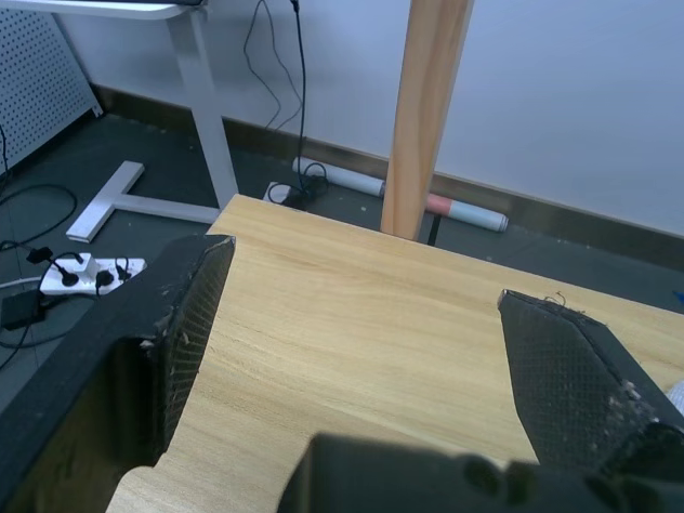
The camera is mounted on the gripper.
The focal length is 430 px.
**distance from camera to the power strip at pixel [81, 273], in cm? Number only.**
116

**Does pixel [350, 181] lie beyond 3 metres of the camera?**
No.

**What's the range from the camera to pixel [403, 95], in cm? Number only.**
21

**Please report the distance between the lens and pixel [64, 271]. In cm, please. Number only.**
115

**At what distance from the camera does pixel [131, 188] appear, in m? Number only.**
1.35

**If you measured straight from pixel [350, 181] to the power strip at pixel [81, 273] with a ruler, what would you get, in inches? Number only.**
31

